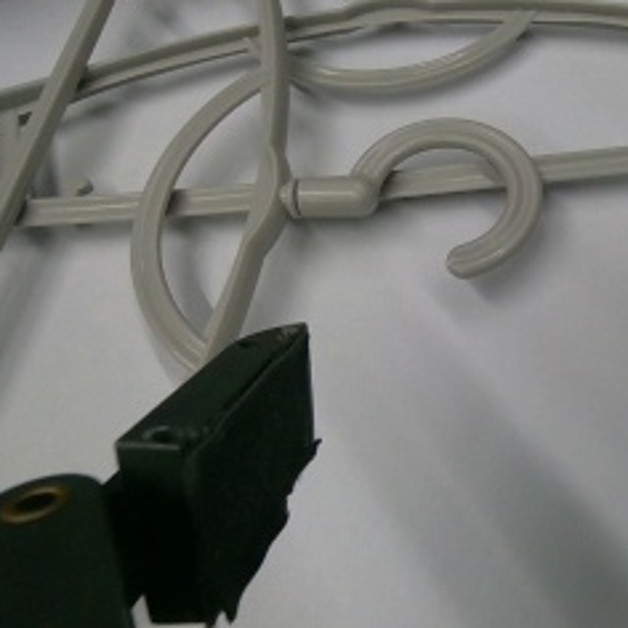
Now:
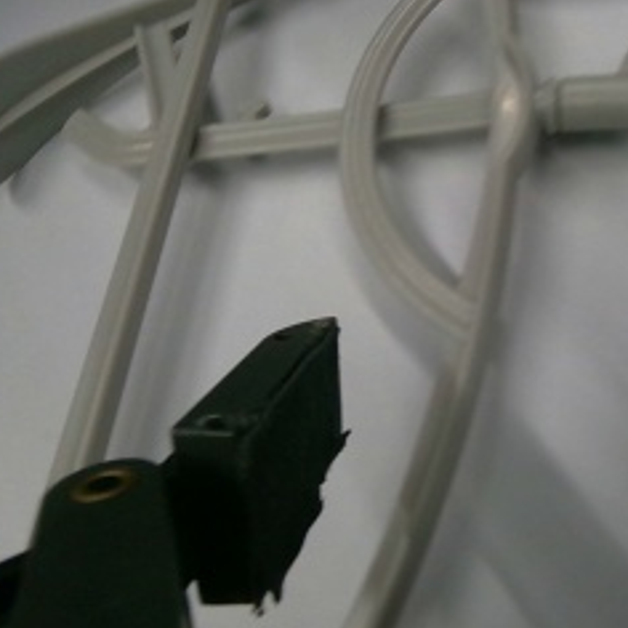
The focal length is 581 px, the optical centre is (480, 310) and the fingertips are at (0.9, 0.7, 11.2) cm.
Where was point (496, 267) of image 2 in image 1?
[233, 323]
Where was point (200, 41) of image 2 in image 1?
[38, 128]
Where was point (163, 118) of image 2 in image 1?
out of view
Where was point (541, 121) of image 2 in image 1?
[285, 209]
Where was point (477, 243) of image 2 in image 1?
[224, 304]
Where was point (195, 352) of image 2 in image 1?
[3, 384]
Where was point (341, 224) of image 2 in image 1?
[130, 283]
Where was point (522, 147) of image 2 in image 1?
[264, 230]
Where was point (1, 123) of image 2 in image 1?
out of view
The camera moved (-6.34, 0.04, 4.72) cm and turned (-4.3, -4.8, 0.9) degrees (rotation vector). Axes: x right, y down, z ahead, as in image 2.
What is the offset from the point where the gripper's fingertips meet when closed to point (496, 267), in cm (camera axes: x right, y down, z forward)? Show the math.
Match in image 1: (233, 323)
Lens distortion: small
Without the rotation = (233, 323) rotated by (4.3, 4.8, -0.9) degrees = (288, 283)
Shift in x = 288 - 496 = -208 px
Pixels from centre = 288 - 480 = -192 px
Depth = (focal length × move right - pixels from centre × move ahead) / shift = (581 × (-6.34) - (-192) × 4.72) / (-208) = (-3683.54 - (-906.24)) / (-208) = -2777.3 / (-208) = 13.4 cm
Right of the camera = (x - centre x) × depth / focal length = (496 - 480) × 13.4 / 581 = 0.4 cm
Down from the camera = (y - centre y) × depth / focal length = (267 - 310) × 13.4 / 581 = -1.0 cm
Offset = (right, down, depth) - fingertips = (0.4, -1.0, 13.4) - (0.9, 0.7, 11.2) = (-0.5, -1.7, 2.2) cm
If I closed now, would that point be between the fingertips? no
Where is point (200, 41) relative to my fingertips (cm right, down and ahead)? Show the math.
Match in image 1: (38, 128)
Lens distortion: small
Without the rotation = (38, 128) rotated by (4.3, 4.8, -0.9) degrees = (98, 98)
Shift in x = 98 - 200 = -102 px
Pixels from centre = 98 - 480 = -382 px
Depth = (focal length × move right - pixels from centre × move ahead) / shift = (581 × (-6.34) - (-382) × 4.72) / (-102) = (-3683.54 - (-1803.04)) / (-102) = -1880.5 / (-102) = 18.4 cm
Right of the camera ≈ -9.0 cm
Down from the camera ≈ -8.6 cm
Offset = (right, down, depth) - fingertips = (-9.0, -8.6, 18.4) - (0.9, 0.7, 11.2) = (-9.9, -9.3, 7.2) cm
If I closed now, would that point be between the fingertips? no
